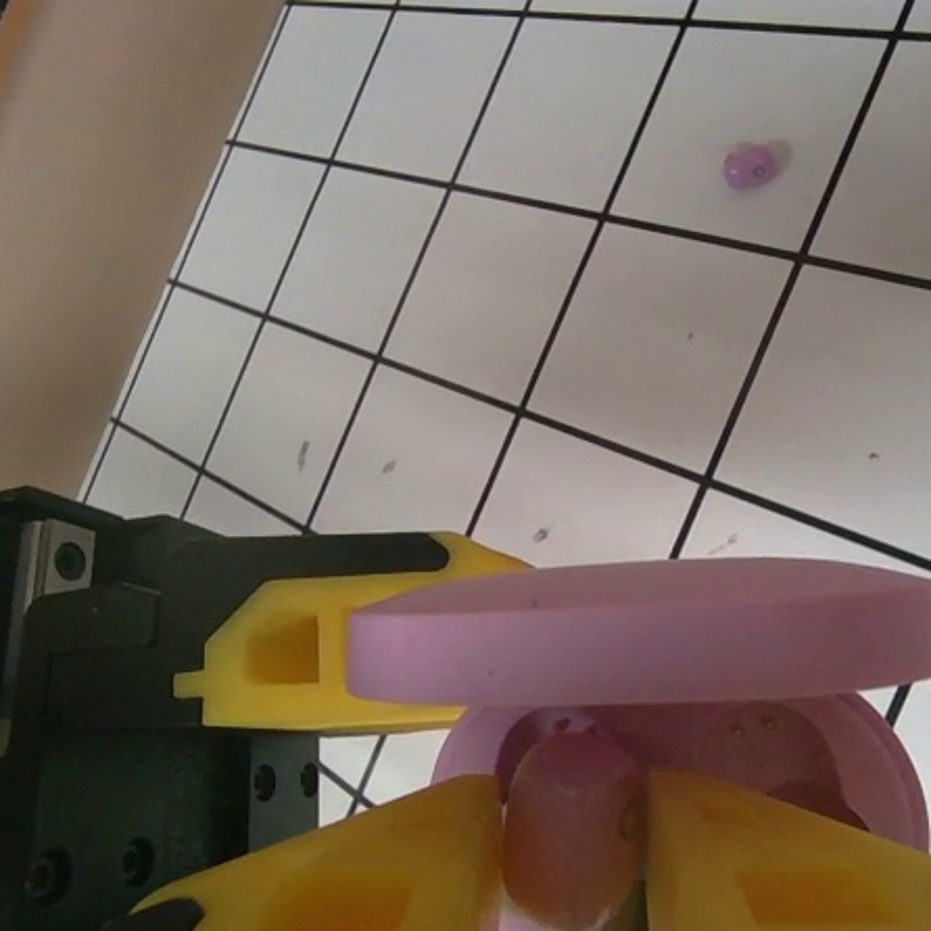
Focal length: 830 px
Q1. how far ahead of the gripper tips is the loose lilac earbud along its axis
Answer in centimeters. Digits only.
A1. 30.9

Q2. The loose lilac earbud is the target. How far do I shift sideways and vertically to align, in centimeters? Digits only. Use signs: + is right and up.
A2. [8.2, 4.8]

